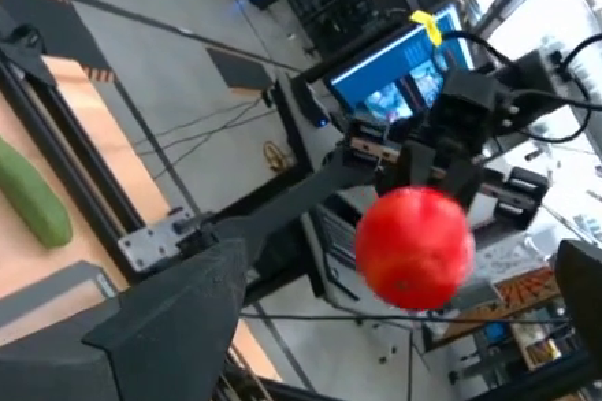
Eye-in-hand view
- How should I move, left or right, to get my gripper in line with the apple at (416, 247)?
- Pretty sure it's right.
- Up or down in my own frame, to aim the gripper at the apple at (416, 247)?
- You'd move down.
